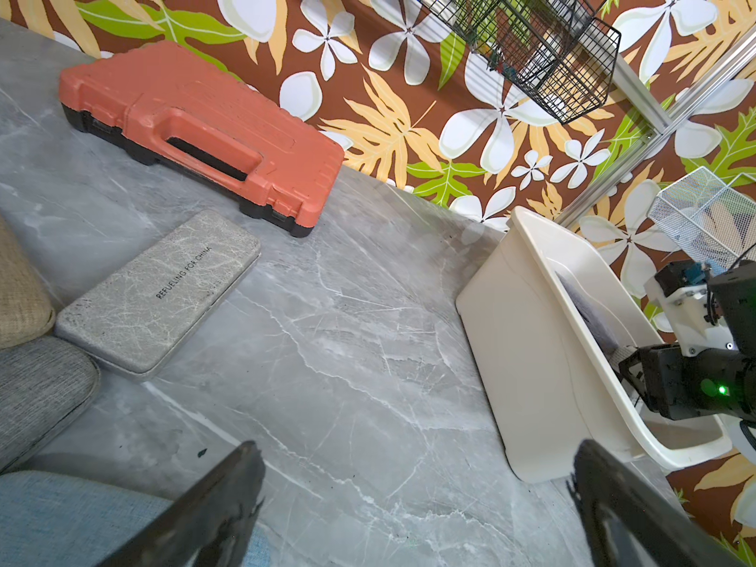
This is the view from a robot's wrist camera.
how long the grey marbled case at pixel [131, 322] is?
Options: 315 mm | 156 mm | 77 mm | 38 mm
156 mm
